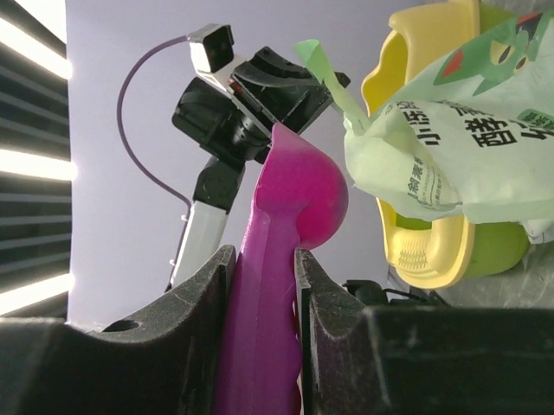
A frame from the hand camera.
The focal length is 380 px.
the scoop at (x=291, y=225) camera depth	0.162 m
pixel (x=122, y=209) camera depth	0.985 m
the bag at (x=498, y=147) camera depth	0.222 m
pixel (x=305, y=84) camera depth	0.383 m
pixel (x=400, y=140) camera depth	0.270 m
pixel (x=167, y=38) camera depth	0.927 m
